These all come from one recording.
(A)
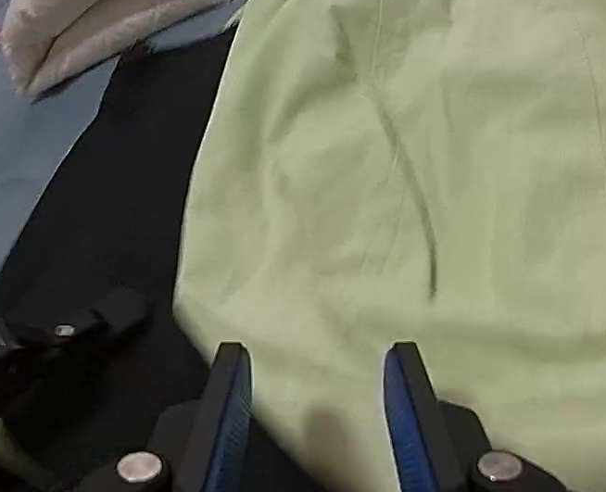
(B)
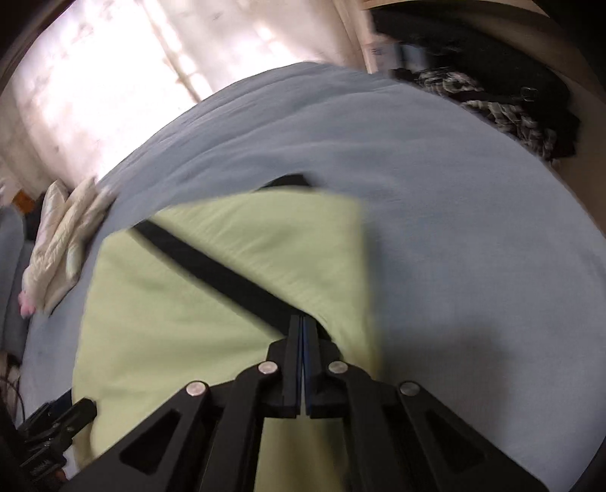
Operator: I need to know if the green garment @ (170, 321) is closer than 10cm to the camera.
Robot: No
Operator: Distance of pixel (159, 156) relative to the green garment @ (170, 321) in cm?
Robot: Looks like 52.7cm.
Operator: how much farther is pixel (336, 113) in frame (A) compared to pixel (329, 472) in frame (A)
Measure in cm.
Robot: Pixel (336, 113) in frame (A) is 6.9cm farther back.
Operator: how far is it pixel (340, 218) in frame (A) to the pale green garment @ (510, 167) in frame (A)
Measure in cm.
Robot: Just about 6.4cm.
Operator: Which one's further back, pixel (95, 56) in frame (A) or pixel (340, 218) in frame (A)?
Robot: That's pixel (95, 56) in frame (A).
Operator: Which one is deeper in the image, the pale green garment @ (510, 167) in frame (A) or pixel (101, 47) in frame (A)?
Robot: It would be pixel (101, 47) in frame (A).
